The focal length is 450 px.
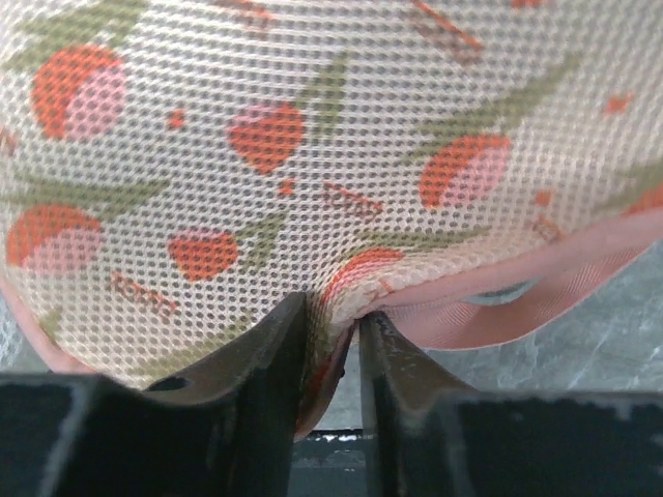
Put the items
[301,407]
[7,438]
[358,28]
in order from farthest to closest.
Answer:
[301,407] > [358,28] > [7,438]

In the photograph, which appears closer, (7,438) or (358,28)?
(7,438)

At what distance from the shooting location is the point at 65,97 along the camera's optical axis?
0.423 feet

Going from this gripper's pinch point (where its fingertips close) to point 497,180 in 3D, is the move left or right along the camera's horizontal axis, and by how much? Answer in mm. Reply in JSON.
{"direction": "right", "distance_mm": 48}

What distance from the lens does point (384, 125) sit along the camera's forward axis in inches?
5.01

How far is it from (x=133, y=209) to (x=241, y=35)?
60 mm

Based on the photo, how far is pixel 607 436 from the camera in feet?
0.102

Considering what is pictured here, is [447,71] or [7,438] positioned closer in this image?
[7,438]

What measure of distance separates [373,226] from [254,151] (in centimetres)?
4.2

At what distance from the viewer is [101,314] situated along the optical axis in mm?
145

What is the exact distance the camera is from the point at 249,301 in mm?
145

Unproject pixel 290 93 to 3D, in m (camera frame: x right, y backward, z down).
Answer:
(-0.011, -0.126, -0.043)

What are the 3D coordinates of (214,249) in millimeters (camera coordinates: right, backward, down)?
(-36, -141, 0)

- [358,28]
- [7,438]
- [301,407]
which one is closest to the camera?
[7,438]

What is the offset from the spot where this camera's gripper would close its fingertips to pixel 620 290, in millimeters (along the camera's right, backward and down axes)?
(119, -30, -1)

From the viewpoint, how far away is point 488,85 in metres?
0.121

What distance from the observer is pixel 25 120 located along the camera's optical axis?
0.431 feet

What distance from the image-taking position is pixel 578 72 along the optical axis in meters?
0.118

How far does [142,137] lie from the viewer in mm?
131

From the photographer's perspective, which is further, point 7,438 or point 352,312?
point 352,312

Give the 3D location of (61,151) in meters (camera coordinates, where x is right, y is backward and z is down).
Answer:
(-0.078, -0.132, -0.028)

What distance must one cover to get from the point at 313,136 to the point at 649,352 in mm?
174

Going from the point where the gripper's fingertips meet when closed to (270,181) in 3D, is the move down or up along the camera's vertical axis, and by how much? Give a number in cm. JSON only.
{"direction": "up", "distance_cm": 3.8}

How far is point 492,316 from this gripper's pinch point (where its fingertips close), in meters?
0.065

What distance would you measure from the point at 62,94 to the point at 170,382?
97 mm

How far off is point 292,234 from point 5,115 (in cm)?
8.9

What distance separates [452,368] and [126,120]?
0.528 feet
